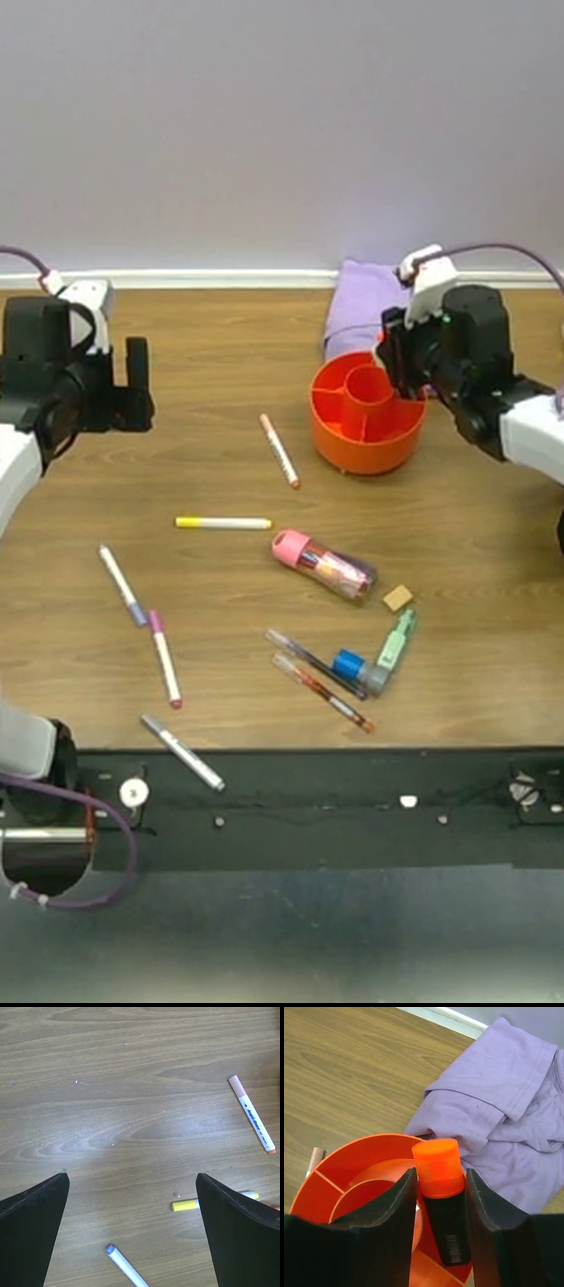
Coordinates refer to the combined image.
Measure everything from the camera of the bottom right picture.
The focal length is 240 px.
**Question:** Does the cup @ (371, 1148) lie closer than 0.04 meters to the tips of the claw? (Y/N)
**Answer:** N

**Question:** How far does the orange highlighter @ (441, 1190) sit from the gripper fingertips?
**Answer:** 1.5 centimeters

